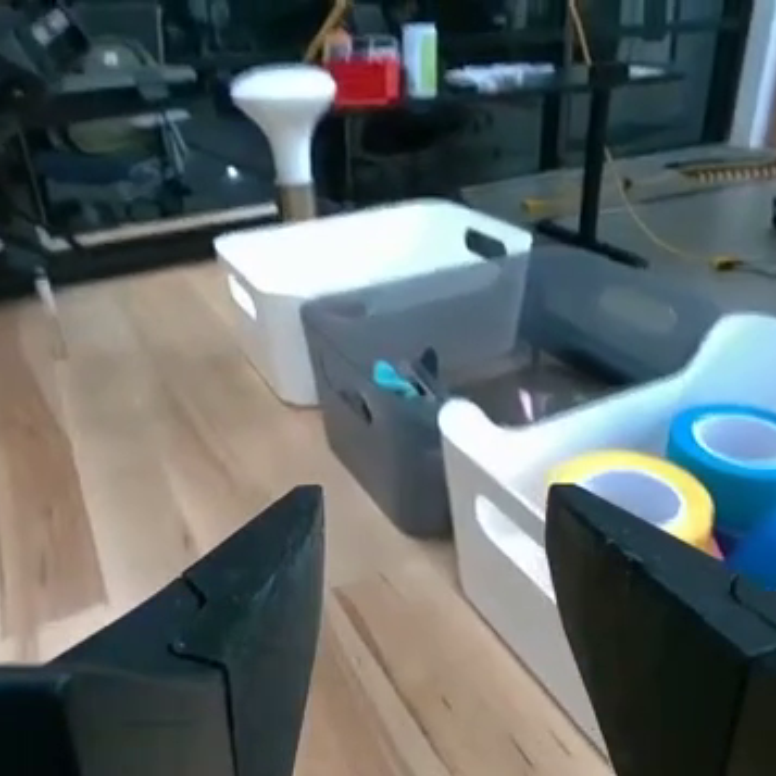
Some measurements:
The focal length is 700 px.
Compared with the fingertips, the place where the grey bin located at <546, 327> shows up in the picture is higher.
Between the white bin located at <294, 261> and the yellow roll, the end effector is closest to the yellow roll.
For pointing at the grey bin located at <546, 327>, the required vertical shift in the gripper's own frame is down.
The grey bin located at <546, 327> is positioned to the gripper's right.
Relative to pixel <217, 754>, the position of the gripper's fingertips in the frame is higher.
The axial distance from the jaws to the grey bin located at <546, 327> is 14.6 inches.
